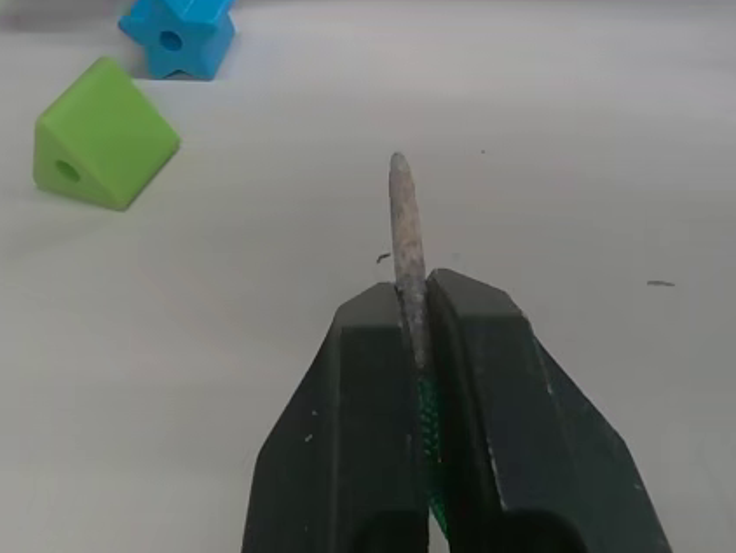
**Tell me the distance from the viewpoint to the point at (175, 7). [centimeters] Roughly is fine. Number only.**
20

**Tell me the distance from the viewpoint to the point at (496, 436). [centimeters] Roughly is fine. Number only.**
7

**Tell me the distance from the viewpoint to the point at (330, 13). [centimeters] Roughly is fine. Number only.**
24

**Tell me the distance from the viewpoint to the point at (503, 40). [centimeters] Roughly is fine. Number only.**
22

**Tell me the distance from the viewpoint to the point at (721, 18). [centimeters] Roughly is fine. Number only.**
22

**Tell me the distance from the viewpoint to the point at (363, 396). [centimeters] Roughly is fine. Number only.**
7

